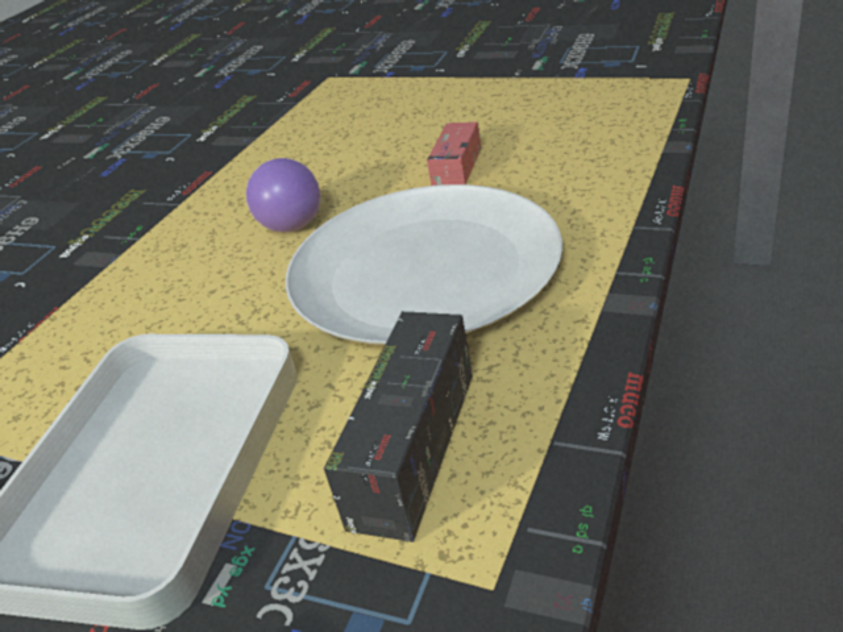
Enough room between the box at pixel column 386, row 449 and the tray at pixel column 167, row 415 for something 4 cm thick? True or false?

true

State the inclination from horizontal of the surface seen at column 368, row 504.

around 90 degrees

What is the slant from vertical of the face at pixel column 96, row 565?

around 90 degrees

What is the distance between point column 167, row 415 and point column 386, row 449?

around 17 cm

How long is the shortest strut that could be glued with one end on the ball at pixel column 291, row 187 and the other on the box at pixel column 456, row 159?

around 9 cm

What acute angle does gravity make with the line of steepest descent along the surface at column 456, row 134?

around 90 degrees

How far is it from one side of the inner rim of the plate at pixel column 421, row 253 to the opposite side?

around 19 cm

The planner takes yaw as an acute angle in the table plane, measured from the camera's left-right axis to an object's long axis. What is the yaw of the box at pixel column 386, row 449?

around 73 degrees

